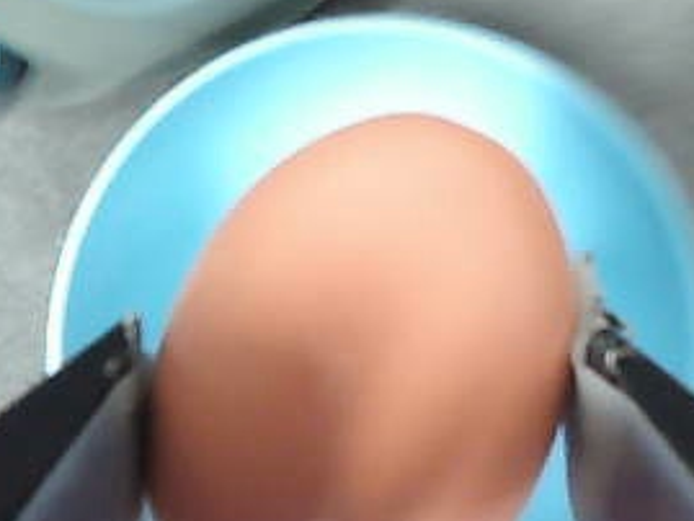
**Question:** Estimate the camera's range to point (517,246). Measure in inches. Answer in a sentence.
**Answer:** Point (517,246) appears at a camera distance of 4.7 inches.

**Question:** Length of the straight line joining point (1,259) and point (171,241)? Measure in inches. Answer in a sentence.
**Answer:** The real-world distance between point (1,259) and point (171,241) is approximately 2.3 inches.

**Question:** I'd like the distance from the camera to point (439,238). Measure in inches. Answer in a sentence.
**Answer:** In camera coordinates, point (439,238) has a depth of 4.5 inches.

